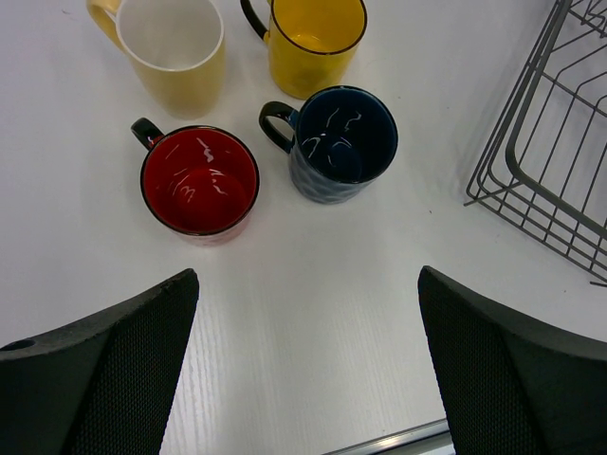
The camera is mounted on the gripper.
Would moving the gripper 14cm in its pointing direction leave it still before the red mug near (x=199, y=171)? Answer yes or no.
yes
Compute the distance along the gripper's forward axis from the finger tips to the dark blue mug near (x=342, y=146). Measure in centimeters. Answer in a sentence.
The dark blue mug near (x=342, y=146) is 22.9cm ahead.
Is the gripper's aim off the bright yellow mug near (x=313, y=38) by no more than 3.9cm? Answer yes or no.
no
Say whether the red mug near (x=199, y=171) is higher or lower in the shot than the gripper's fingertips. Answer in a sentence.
The red mug near (x=199, y=171) is higher in the shot.
